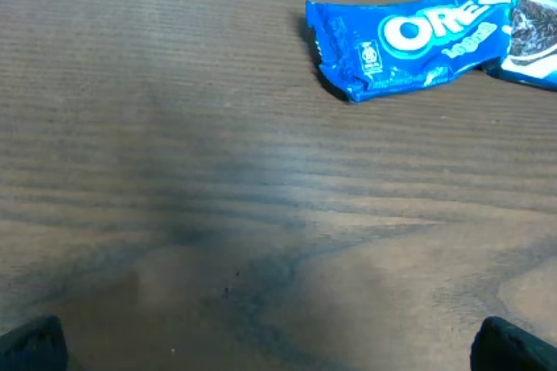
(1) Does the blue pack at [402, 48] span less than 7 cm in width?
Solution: Yep
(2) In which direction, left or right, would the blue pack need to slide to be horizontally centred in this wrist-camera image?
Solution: Left
